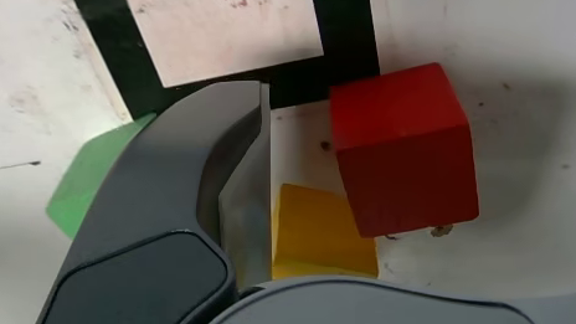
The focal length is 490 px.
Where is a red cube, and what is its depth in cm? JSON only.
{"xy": [402, 147], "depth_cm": 13.5}
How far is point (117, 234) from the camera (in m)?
0.077
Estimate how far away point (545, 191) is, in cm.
19.3
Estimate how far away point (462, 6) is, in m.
0.151
